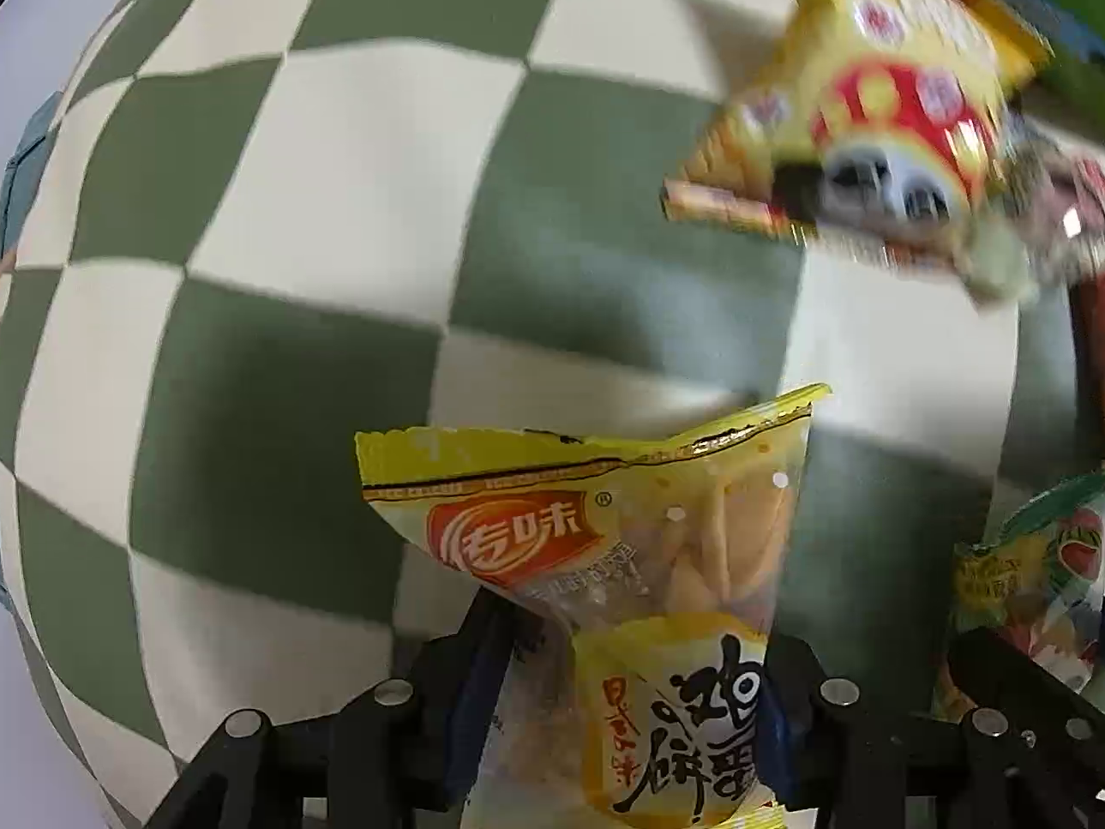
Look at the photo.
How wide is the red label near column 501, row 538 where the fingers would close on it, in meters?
0.014 meters
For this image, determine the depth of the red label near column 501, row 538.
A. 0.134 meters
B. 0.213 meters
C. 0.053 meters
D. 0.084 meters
D
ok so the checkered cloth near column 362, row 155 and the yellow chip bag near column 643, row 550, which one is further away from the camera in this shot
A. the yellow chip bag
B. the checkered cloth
B
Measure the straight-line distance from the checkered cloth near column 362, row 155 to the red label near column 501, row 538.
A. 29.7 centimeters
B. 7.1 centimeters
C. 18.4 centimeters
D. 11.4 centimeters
D
